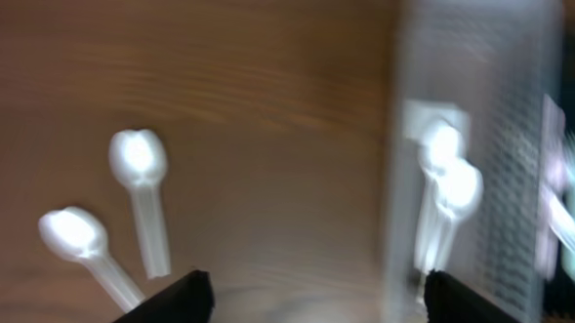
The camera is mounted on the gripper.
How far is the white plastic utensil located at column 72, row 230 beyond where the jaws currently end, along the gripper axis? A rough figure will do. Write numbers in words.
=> twenty-two centimetres
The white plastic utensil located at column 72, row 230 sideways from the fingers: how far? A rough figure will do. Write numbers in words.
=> left twenty-eight centimetres
